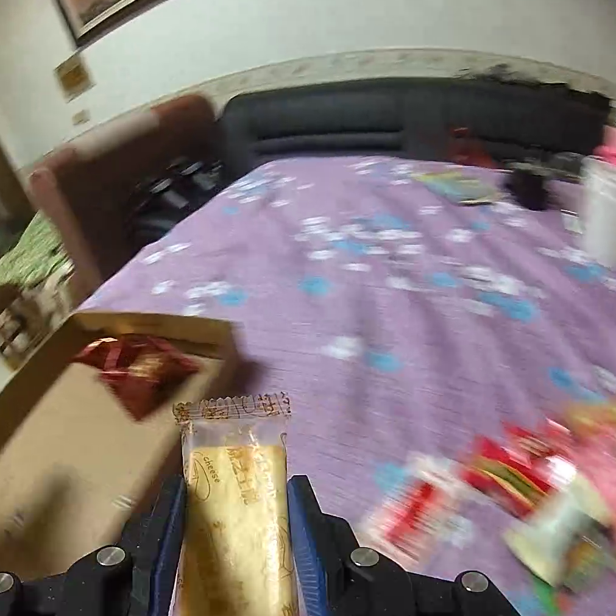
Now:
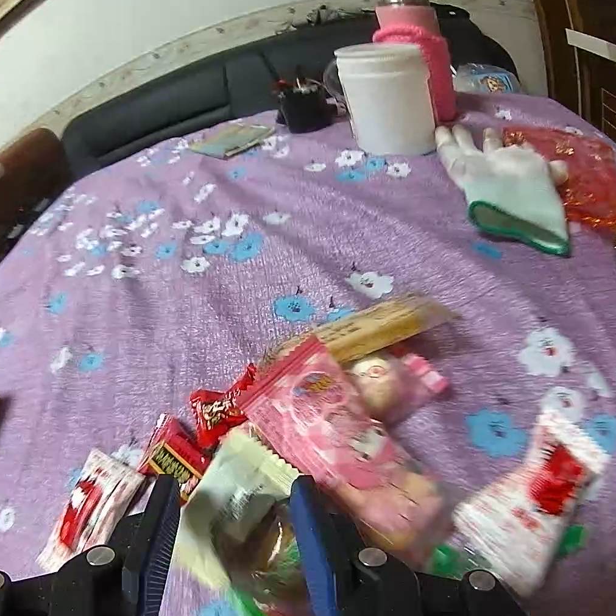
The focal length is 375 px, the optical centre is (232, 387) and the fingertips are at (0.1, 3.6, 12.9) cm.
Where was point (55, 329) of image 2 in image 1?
[318, 311]
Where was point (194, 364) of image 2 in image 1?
[499, 400]
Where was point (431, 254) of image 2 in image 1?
out of view
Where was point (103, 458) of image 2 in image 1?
[428, 461]
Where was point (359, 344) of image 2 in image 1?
out of view
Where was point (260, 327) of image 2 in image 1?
[546, 387]
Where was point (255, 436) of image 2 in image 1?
[586, 474]
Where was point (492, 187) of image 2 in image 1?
out of view
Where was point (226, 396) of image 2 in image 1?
[538, 437]
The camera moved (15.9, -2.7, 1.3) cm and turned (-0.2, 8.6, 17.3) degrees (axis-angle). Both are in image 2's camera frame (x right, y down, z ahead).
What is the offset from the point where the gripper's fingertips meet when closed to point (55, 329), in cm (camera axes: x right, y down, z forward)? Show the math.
Same point in image 1: (318, 311)
Lens distortion: too large to triangulate
Estimated depth ≈ 29.5 cm
Right of the camera ≈ -15.3 cm
Down from the camera ≈ -5.0 cm
From the fingertips = (right, down, depth) - fingertips = (-15.3, -5.0, 29.5) - (0.1, 3.6, 12.9) = (-15.4, -8.6, 16.6) cm
Between the fingers? no
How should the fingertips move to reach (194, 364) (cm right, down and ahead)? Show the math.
Same point in image 1: (499, 400)
Lens distortion: too large to triangulate
Estimated depth ≈ 21.0 cm
Right of the camera = (x - centre x) · depth / focal length = (194 - 232) · 21.0 / 375 = -2.1 cm
Down from the camera = (y - centre y) · depth / focal length = (364 - 387) · 21.0 / 375 = -1.3 cm
From the fingertips = (right, down, depth) - fingertips = (-2.1, -1.3, 21.0) - (0.1, 3.6, 12.9) = (-2.2, -4.9, 8.1) cm
Between the fingers? no
